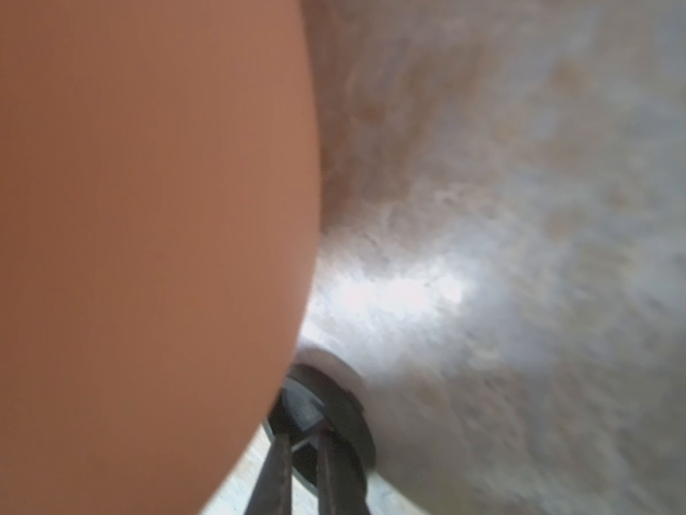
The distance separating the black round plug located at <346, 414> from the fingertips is 16 millimeters.
